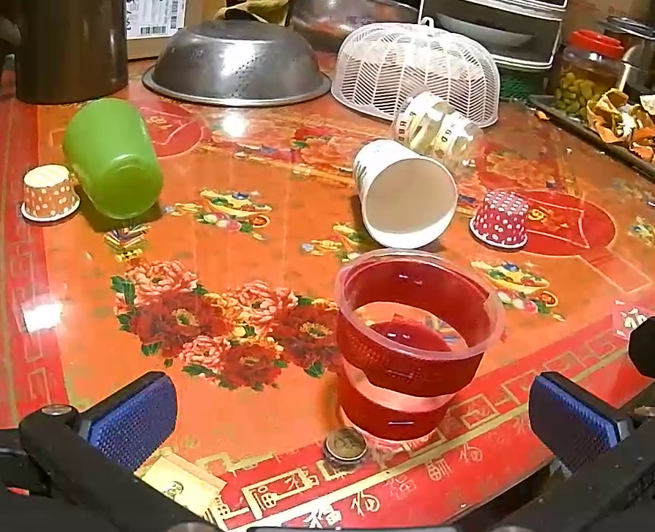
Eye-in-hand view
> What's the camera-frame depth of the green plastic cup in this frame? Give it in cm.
36.4
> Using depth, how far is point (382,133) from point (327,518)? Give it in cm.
46.8
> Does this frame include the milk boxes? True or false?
false
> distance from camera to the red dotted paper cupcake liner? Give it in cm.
41.9
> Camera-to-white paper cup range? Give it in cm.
38.9
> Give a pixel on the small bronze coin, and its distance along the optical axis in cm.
(343,445), 26.0 centimetres
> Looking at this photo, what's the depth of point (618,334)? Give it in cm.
35.8
